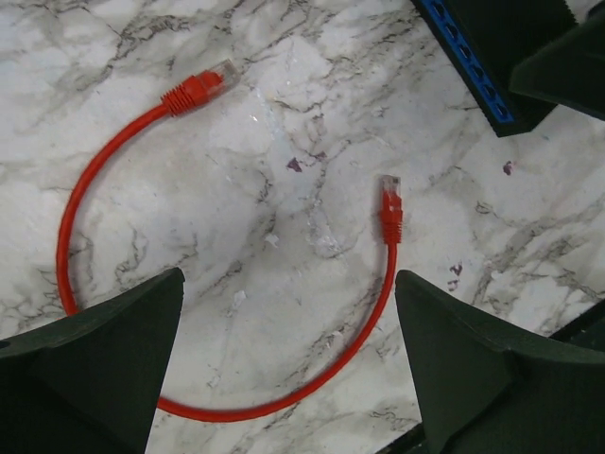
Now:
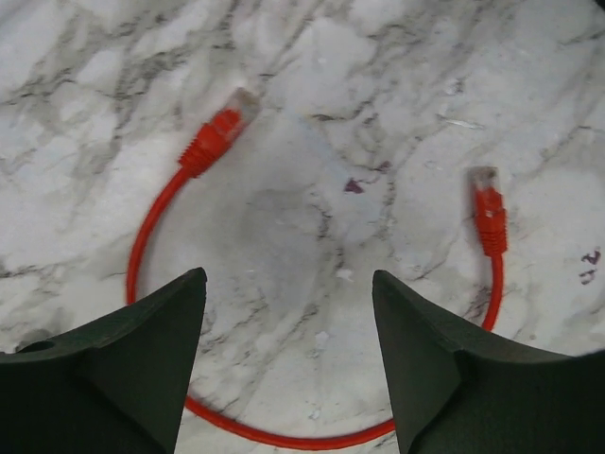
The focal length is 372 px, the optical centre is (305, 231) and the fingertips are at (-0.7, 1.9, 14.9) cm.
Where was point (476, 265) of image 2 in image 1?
[376, 256]
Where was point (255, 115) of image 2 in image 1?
[234, 85]
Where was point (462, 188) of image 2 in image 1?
[374, 190]
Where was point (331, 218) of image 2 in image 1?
[272, 186]
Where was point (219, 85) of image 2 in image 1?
[210, 55]
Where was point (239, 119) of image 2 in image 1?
[222, 82]
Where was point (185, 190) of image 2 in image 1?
[155, 128]
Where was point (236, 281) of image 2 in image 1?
[175, 223]
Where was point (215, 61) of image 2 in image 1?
[212, 37]
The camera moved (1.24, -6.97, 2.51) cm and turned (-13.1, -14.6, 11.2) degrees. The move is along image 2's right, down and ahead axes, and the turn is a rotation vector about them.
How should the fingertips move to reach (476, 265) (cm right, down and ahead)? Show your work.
In image 1: (376, 256)
Lens distortion: small
Corrected for the turn = (376, 256) rotated by (13.1, 14.6, -11.2) degrees = (479, 143)
Parallax in y = 143 - 265 = -122 px
Pixels from centre = 143 - 231 = -88 px
Depth = (focal length · move down - pixels from centre · move ahead) / parallax = (372 · (-6.97) - (-88) · 2.51) / (-122) = (-2592.84 - (-220.88)) / (-122) = -2371.96 / (-122) = 19.4 cm
Right of the camera = (x - centre x) · depth / focal length = (476 - 305) · 19.4 / 372 = 8.9 cm
Down from the camera = (y - centre y) · depth / focal length = (265 - 231) · 19.4 / 372 = 1.8 cm
From the fingertips = (right, down, depth) - fingertips = (8.9, 1.8, 19.4) - (-0.7, 1.9, 14.9) = (9.6, -0.1, 4.5) cm
Is that point where the fingertips would close? no
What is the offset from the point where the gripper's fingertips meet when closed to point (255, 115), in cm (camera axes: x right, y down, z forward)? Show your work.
In image 1: (234, 85)
Lens distortion: small
Corrected for the turn = (234, 85) rotated by (13.1, 14.6, -11.2) degrees = (288, -9)
Parallax in y = -9 - 115 = -124 px
Pixels from centre = -9 - 231 = -240 px
Depth = (focal length · move down - pixels from centre · move ahead) / parallax = (372 · (-6.97) - (-240) · 2.51) / (-124) = (-2592.84 - (-602.4)) / (-124) = -1990.44 / (-124) = 16.1 cm
Right of the camera = (x - centre x) · depth / focal length = (255 - 305) · 16.1 / 372 = -2.2 cm
Down from the camera = (y - centre y) · depth / focal length = (115 - 231) · 16.1 / 372 = -5.0 cm
From the fingertips = (right, down, depth) - fingertips = (-2.2, -5.0, 16.1) - (-0.7, 1.9, 14.9) = (-1.5, -6.9, 1.2) cm
Is that point where the fingertips would close? no
